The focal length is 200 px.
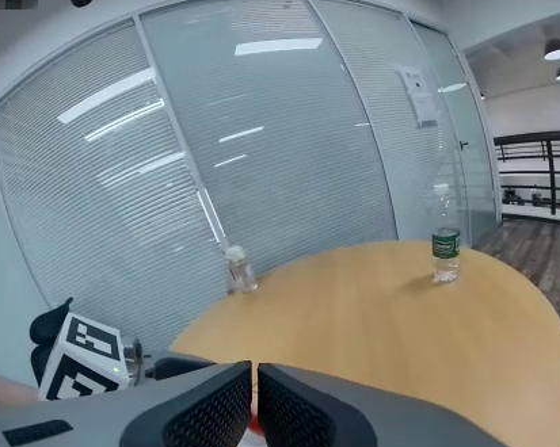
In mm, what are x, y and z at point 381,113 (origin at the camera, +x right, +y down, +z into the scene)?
(665, -733, 1250)

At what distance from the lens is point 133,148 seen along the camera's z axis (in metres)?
0.814

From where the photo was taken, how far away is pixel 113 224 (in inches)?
31.01

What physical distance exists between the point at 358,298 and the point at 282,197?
26.39 inches

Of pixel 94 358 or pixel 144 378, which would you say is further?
pixel 144 378

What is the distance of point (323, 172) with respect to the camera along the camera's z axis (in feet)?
3.686

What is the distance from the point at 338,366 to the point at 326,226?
87.1 cm

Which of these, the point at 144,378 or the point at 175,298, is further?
the point at 175,298

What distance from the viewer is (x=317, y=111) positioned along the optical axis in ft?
3.631

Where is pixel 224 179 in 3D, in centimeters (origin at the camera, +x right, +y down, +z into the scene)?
(-26.1, -21.5, 96.0)

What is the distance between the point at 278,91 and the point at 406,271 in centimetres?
103.3

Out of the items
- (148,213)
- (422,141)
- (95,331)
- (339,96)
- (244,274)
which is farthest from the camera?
(422,141)

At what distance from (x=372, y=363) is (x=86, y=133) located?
1371 millimetres

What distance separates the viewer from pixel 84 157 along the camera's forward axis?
0.732 m

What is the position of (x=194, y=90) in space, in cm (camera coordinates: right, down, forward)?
(-39.8, -67.5, 89.9)

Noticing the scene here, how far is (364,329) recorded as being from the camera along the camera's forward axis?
0.383 meters

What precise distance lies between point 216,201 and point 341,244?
0.728 m

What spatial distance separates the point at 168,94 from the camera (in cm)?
85.9

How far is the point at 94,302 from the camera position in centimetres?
74.1

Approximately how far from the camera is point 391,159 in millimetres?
1277

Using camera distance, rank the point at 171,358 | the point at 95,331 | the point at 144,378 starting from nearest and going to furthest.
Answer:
1. the point at 95,331
2. the point at 144,378
3. the point at 171,358

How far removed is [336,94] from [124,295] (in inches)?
63.31

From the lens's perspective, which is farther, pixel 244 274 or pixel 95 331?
pixel 244 274
